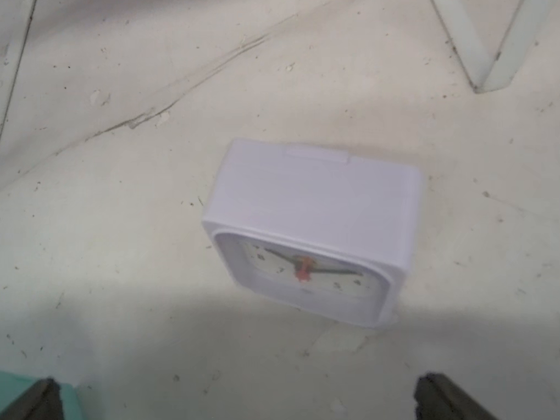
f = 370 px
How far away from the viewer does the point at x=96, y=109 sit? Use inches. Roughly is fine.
Approximately 9 in.
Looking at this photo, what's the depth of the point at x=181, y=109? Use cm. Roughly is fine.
It's 21 cm away.
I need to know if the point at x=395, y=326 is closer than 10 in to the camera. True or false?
true
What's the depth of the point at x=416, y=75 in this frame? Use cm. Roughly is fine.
It's about 19 cm away.
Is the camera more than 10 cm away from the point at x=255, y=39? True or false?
true
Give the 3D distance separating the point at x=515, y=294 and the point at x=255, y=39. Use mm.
175 mm
